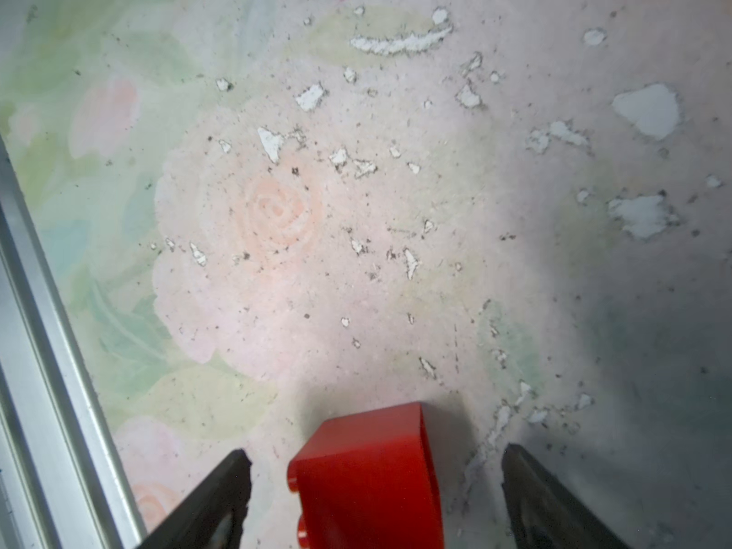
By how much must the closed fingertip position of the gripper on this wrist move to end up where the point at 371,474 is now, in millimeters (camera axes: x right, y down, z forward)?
(0, -2, -9)

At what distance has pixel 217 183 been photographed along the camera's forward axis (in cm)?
13.4

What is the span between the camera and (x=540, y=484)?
7.3cm

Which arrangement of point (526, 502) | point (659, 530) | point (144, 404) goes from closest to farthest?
1. point (526, 502)
2. point (659, 530)
3. point (144, 404)

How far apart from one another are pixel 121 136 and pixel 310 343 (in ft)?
0.415

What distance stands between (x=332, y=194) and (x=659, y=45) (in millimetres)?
125

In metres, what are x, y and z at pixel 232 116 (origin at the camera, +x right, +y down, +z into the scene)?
(-0.058, -0.063, 0.135)

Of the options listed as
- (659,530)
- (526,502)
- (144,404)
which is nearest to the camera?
(526,502)

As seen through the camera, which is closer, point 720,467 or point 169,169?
point 720,467

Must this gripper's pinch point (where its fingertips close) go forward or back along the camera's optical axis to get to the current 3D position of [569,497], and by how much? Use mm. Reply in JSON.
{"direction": "back", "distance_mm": 24}

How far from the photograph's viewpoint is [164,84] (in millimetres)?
143

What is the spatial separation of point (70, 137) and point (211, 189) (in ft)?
0.261

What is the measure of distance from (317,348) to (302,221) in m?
0.048

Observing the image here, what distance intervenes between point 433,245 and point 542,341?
50 mm

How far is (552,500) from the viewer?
69 mm

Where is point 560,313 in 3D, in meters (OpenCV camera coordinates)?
(0.068, 0.013, 0.107)

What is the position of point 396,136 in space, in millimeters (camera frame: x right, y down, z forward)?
(12, -50, 122)

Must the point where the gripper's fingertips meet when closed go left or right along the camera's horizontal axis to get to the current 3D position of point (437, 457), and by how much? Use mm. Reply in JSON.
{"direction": "right", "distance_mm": 25}

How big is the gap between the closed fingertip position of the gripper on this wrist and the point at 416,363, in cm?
3.5

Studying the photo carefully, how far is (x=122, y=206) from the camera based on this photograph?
142 millimetres

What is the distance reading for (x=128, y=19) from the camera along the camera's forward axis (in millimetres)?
148

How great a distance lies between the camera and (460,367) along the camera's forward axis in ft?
0.366

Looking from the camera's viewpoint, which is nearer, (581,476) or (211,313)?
(581,476)

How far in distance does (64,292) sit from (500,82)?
207mm

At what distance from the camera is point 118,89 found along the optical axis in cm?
14.7

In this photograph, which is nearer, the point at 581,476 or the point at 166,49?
the point at 581,476

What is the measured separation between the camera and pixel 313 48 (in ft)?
0.431
